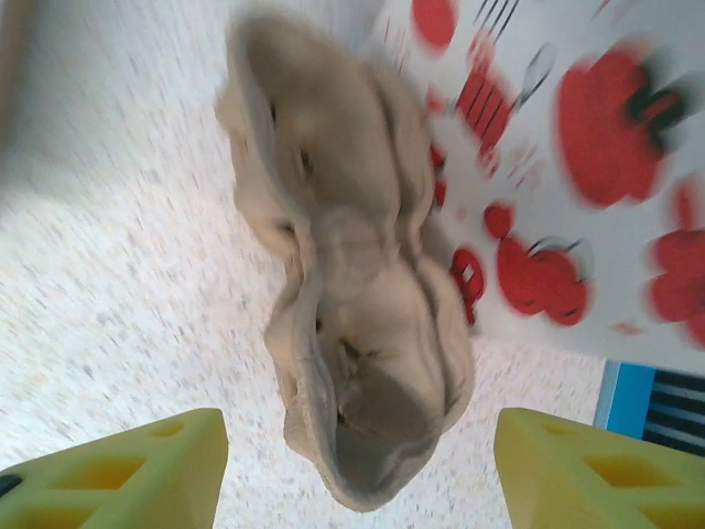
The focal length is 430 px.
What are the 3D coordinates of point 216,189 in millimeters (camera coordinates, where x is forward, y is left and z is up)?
(293, 94, 54)

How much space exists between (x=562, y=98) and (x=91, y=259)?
0.893 ft

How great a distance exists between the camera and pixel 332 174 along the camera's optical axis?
0.787 ft

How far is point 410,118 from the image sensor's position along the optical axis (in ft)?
0.79

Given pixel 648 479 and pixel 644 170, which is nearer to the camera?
pixel 648 479

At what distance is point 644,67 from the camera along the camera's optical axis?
13.2 centimetres

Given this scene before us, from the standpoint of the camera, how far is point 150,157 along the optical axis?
282 millimetres

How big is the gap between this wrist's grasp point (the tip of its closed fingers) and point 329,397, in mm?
79

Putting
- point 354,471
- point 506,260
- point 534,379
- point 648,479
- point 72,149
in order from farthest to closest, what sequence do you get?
point 534,379
point 72,149
point 506,260
point 354,471
point 648,479

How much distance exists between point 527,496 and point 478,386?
0.906 feet

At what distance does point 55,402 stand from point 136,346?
55 mm

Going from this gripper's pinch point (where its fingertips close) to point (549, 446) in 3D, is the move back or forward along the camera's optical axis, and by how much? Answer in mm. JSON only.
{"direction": "back", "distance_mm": 22}

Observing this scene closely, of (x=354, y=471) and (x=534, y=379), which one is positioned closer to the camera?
(x=354, y=471)

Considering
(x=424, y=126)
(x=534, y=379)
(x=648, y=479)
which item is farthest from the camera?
(x=534, y=379)

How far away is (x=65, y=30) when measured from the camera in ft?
0.89

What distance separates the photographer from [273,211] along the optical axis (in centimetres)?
18.1

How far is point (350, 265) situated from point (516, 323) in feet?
0.33

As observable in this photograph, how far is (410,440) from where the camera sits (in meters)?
0.20

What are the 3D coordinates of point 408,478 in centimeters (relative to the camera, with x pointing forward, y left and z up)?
(19.4, -2.4, -9.5)

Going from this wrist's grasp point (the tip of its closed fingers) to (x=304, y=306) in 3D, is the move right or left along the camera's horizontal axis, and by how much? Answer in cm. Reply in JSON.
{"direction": "left", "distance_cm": 2.0}

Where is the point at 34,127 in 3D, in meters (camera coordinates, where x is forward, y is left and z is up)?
(0.264, 0.197, 0.088)

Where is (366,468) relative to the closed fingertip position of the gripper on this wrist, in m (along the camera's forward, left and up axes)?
(0.087, -0.004, -0.049)

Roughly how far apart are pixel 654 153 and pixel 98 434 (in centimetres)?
31.7

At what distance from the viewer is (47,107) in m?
0.27

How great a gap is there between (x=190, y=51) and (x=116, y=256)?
0.15 m

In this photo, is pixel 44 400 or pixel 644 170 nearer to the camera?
pixel 644 170

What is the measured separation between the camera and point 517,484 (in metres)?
0.08
